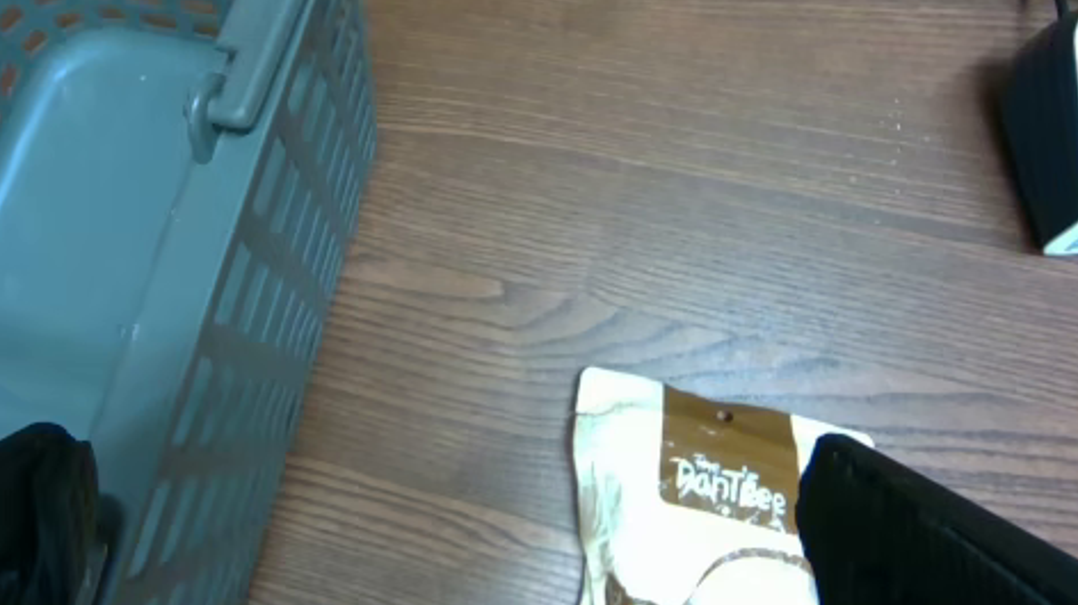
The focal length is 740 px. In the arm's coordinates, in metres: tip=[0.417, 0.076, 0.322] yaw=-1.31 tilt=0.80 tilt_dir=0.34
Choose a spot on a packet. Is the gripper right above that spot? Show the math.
Packet: pixel (688, 460)
Where the gripper would land: (476, 470)
Offset right in the picture ≈ 0.106 m
Offset up in the picture ≈ 0.006 m
Picture right, in the arm's axes = (cos(yaw), sin(yaw)) = (cos(-1.31), sin(-1.31)) = (0.258, -0.966)
Picture up, in the arm's axes = (-sin(yaw), cos(yaw)) = (0.966, 0.258)
Move = offset right * picture right + offset up * picture up = 0.106 * (0.258, -0.966) + 0.006 * (0.966, 0.258) = (0.033, -0.101) m
Goal = tip + move = (0.417, 0.076) + (0.033, -0.101) = (0.450, -0.025) m
Distance to move = sqrt(0.033^2 + (-0.101)^2) = 0.106 m
Lined up (within 0.02 m)? 0.106 >= 0.02, so no
